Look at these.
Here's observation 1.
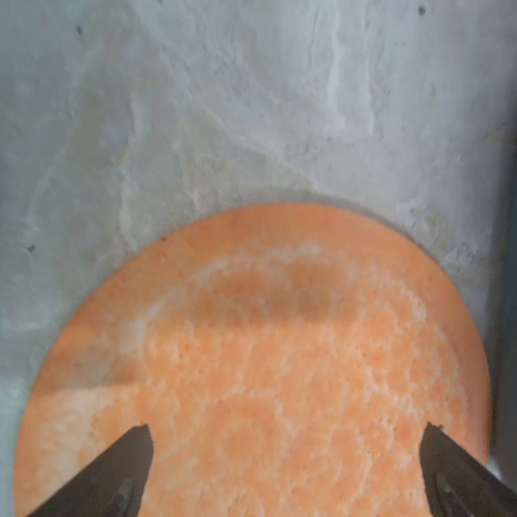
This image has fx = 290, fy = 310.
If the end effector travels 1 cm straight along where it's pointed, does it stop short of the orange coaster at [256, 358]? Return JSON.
{"value": true}
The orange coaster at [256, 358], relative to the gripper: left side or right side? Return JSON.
{"value": "left"}
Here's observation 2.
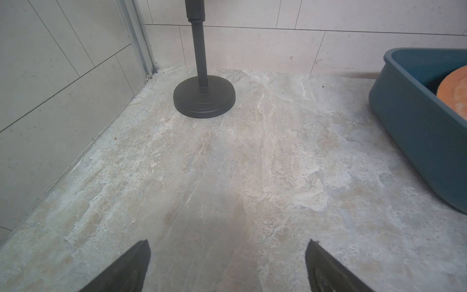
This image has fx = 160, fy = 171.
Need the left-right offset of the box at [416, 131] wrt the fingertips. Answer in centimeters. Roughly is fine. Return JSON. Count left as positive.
{"left_cm": -21}
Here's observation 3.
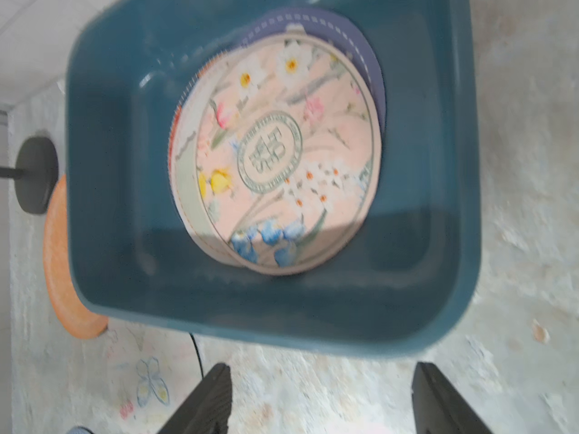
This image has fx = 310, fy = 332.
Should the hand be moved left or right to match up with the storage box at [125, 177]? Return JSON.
{"value": "left"}
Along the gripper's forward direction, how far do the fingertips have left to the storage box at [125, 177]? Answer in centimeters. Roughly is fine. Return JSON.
{"value_cm": 25}
